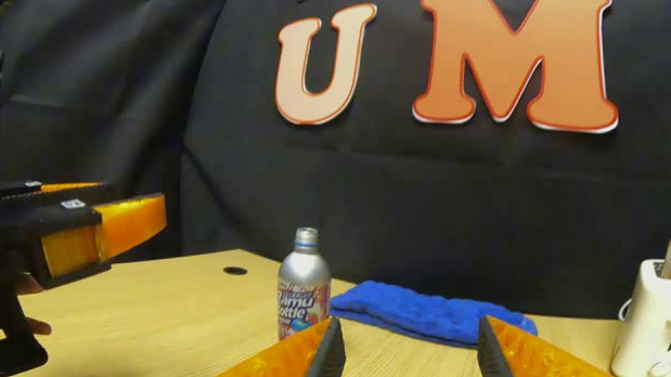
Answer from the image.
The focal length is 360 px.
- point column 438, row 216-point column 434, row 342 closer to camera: point column 434, row 342
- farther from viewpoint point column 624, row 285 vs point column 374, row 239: point column 374, row 239
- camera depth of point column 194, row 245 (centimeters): 102.9
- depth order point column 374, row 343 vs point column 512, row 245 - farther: point column 512, row 245
